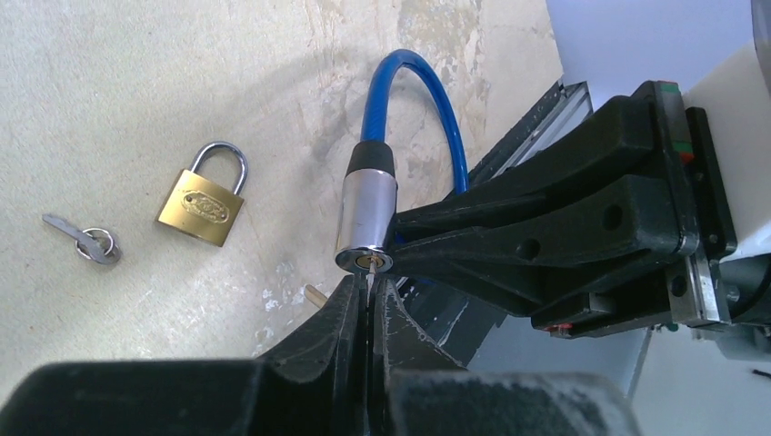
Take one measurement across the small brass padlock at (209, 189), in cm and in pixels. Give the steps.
Real size ≈ 3.6 cm
Edge pixels: (179, 175), (241, 204)
Size in the image = √((241 − 179)² + (204 − 175)²) = 68 px
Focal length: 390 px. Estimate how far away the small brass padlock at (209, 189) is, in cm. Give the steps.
Depth = focal length × real size ÷ size in the image = 390 × 3.6 ÷ 68 = 20.6 cm
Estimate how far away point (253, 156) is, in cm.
24.4
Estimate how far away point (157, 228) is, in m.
0.207
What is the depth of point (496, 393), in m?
0.032
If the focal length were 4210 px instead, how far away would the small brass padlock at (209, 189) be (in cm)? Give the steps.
Depth = focal length × real size ÷ size in the image = 4210 × 3.6 ÷ 68 = 222.9 cm
